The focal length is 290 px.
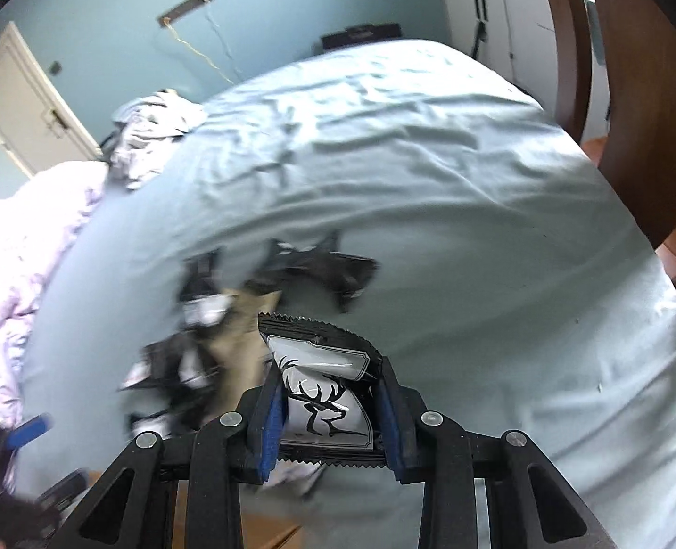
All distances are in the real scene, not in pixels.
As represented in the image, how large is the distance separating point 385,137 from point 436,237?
7.04 inches

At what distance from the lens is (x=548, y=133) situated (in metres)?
0.30

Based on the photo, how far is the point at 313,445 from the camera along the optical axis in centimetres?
8.8

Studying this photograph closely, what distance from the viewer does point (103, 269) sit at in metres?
0.39

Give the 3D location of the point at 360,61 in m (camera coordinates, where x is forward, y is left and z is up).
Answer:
(0.565, -0.058, 0.516)

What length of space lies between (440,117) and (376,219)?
212 millimetres

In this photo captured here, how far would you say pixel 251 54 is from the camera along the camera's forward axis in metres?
1.24

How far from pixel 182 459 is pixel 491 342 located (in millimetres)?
208

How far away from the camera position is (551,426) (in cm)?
14.4

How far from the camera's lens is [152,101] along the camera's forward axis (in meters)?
0.59

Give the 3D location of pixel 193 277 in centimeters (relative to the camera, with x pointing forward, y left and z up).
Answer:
(27.7, 15.0, -0.1)

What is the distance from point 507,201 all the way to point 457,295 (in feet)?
0.40

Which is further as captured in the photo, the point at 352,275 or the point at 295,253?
the point at 295,253

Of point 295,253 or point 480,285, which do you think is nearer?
point 480,285

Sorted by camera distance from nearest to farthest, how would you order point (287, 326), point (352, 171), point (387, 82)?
point (287, 326) < point (352, 171) < point (387, 82)

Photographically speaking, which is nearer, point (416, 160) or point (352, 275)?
point (352, 275)

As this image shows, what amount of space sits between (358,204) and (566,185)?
248mm

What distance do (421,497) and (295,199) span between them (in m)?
0.32

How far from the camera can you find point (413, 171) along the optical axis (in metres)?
0.30

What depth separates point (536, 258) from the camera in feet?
0.71

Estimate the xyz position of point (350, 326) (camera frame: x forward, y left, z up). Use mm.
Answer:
(232, -10, -42)

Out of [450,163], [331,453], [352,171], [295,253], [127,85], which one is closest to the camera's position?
[331,453]

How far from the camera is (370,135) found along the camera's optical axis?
0.36m
